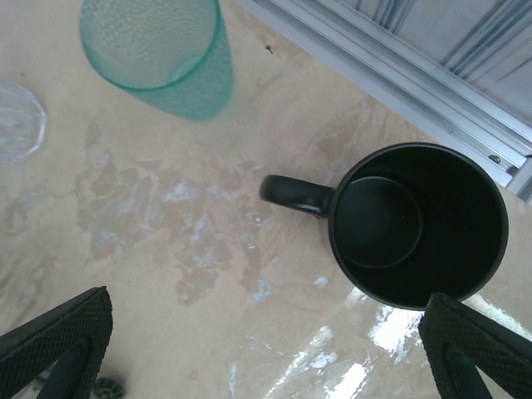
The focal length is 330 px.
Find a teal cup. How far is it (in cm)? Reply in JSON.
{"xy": [161, 50], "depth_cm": 24.9}
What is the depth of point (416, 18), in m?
0.265
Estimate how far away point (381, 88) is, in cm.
27.0
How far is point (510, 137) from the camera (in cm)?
27.2
